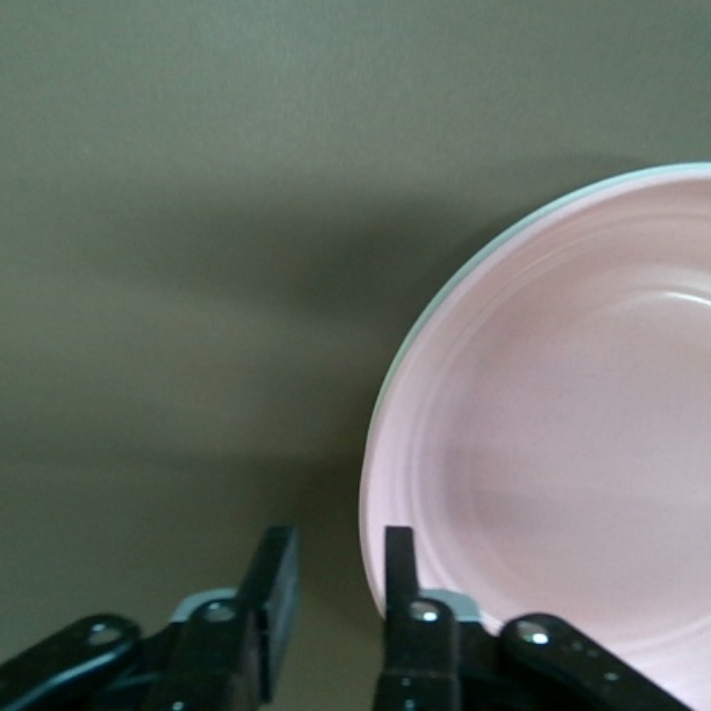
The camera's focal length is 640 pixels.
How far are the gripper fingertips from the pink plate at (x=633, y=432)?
about 11.5 centimeters
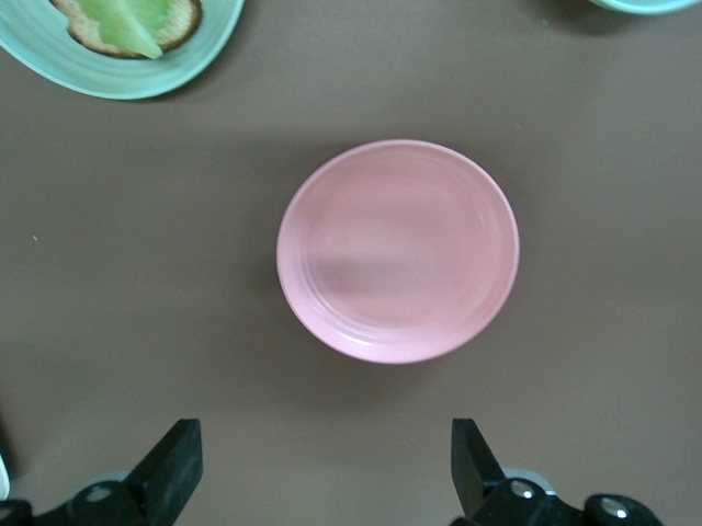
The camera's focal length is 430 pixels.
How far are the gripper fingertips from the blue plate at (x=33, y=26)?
about 33.5 centimeters
